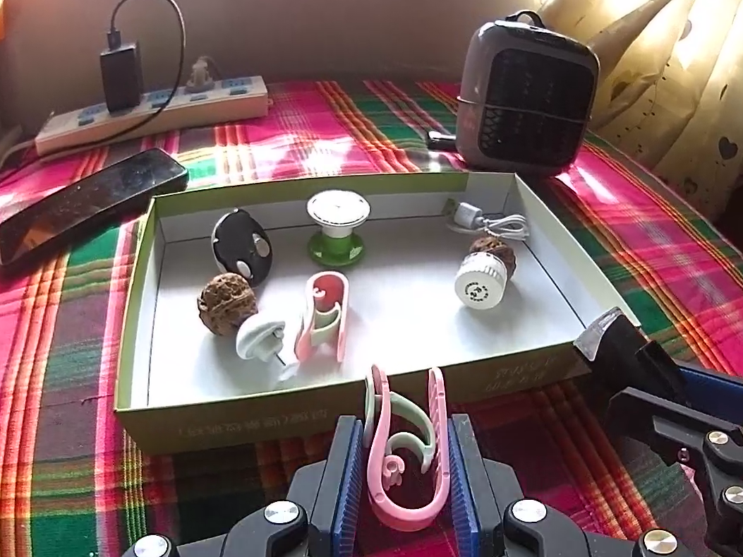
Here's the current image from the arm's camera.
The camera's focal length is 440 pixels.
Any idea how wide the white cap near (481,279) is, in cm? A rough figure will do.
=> 3
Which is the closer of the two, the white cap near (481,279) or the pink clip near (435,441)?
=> pink clip
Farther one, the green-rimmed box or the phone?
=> phone
